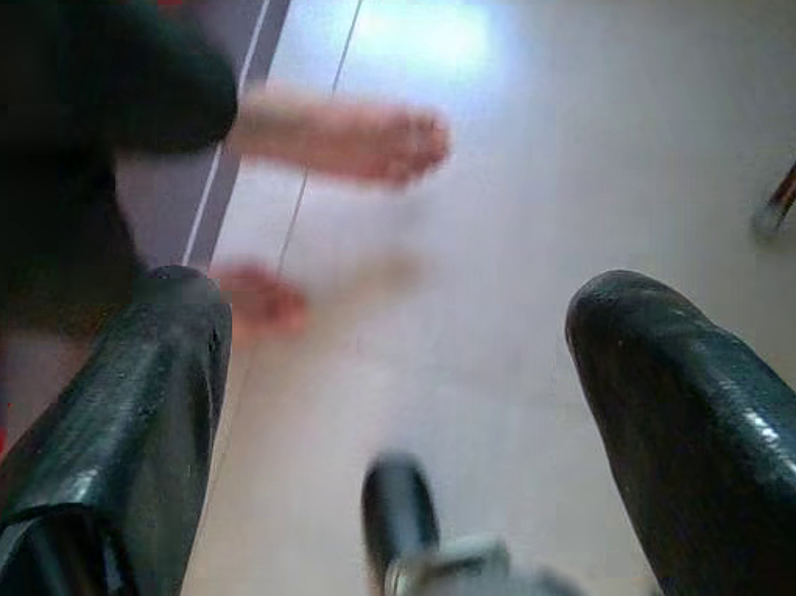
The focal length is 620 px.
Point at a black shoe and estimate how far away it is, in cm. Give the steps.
Location: (399, 518)
Opposite edges: (363, 525), (432, 508)
Size in pixels = √((432 − 363)² + (525 − 508)²) = 71 px
Real size ≈ 7.1 cm
Depth = focal length × real size ÷ size in pixels = 620 × 7.1 ÷ 71 = 62.0 cm
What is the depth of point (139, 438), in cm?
6.1
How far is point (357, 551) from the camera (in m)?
0.626
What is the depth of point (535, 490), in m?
0.638
